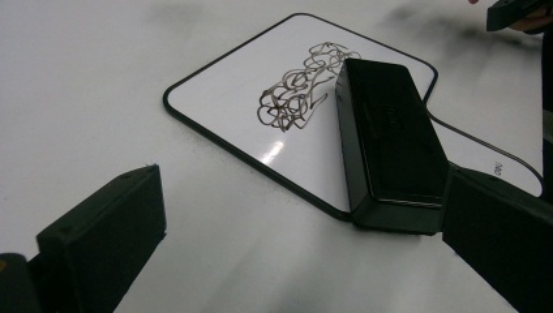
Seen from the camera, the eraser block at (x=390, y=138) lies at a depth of 15 centimeters.
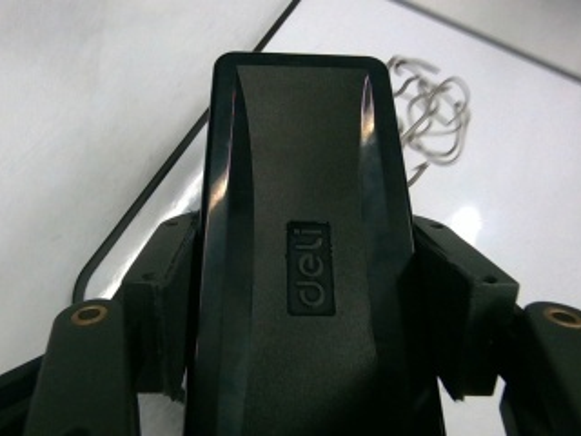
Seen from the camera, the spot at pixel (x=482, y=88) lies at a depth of 18 centimeters.
